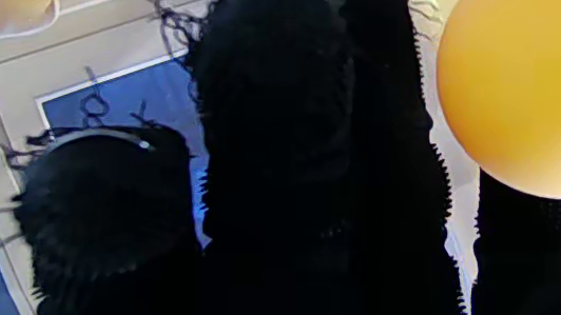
**i need the depth for point <12, 308>**
approx. 51.0 centimetres

**How far do you reckon point <193, 10> is from point <538, 59>?**
approx. 43.8 centimetres

**Need depth of point <538, 59> from the camera.**
approx. 8.0 centimetres

**Estimate the distance from the camera to point <161, 12>.**
approx. 48.9 centimetres

**What depth would a depth sensor at the camera report for point <13, 120>?**
approx. 49.1 centimetres

**Find the distance between point <12, 308> and point <0, 112>.**
approx. 15.3 centimetres

**Tell me the distance from the viewpoint to point <193, 10>.**
approx. 49.0 centimetres

**How far from the camera would you say point <1, 297> is?**
approx. 50.8 centimetres

